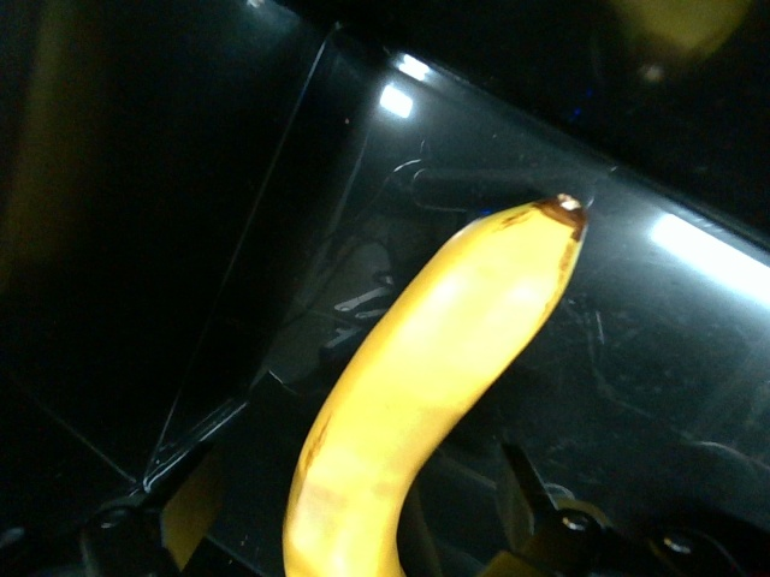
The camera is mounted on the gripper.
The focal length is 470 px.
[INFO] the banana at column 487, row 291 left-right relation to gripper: right
